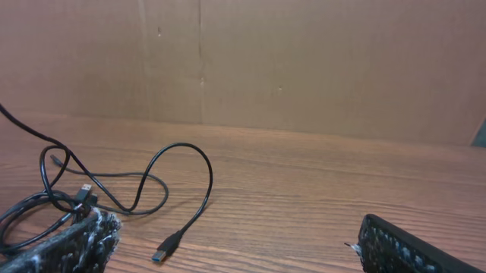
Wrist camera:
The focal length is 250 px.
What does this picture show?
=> A loosely tangled black cable lies on a brown wooden surface in front of a plain tan panel, with gripper fingertips at the bottom edge.
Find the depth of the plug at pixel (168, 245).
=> 30.1 centimeters
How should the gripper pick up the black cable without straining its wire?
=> Grip it gently by a connector end
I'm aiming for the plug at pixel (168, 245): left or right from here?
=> left
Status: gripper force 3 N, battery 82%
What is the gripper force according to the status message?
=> 3 N
